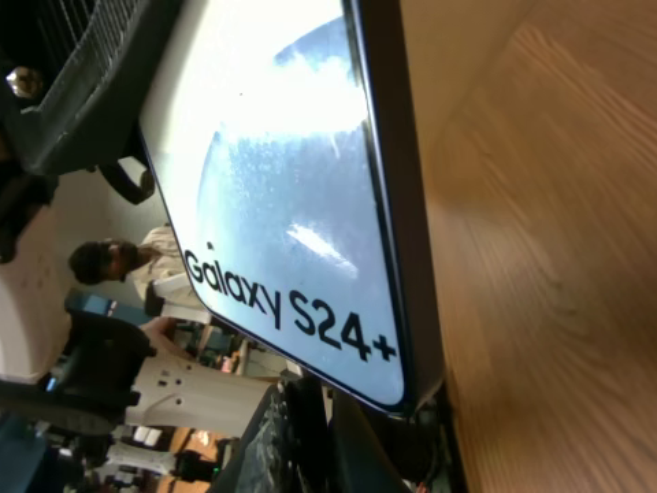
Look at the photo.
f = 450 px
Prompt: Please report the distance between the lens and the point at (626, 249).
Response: 42.0 centimetres

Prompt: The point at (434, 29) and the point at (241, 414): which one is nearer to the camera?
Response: the point at (241, 414)

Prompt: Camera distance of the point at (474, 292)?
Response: 60.4 centimetres

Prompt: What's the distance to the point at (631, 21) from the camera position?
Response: 51.5 centimetres

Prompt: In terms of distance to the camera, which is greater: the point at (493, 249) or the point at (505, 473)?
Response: the point at (493, 249)

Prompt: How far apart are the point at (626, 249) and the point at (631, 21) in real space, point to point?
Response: 29.1 centimetres

